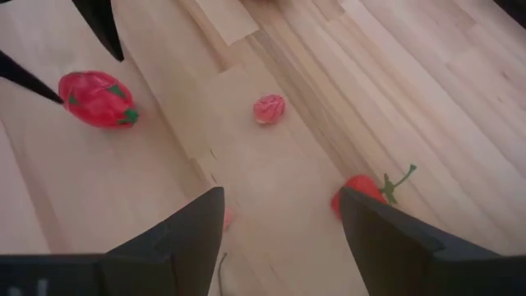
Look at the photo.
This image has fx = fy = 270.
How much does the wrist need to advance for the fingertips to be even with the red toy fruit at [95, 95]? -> 4.9 inches
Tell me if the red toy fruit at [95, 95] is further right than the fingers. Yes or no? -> no
